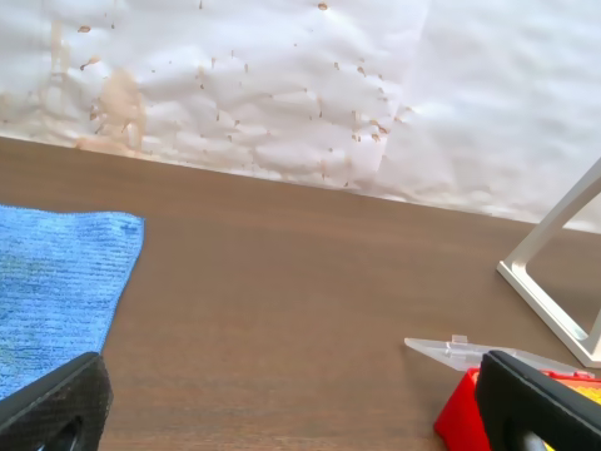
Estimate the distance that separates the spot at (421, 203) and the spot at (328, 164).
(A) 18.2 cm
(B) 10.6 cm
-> (A)
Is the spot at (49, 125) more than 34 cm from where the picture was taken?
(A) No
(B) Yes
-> (B)
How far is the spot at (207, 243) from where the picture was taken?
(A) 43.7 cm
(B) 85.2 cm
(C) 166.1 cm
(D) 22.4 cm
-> (A)
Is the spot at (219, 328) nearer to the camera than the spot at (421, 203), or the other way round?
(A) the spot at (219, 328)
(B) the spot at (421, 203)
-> (A)
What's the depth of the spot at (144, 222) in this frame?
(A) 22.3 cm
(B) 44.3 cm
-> (B)
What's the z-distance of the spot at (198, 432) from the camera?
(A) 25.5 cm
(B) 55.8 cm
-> (A)
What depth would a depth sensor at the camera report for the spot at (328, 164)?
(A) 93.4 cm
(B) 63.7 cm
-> (B)
